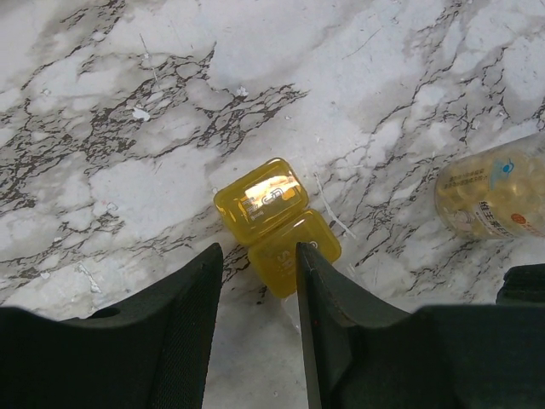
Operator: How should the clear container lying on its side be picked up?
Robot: Grip it gently around its sides so that it doesn't roll away or get crushed.
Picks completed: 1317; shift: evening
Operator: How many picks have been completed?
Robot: 1317 picks have been completed.
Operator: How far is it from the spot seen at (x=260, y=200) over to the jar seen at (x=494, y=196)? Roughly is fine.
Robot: 4 inches
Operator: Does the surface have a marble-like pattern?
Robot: Yes, it is pale with dark veins running through it.
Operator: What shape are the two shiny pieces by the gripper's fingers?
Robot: They are rectangles with rounded corners.
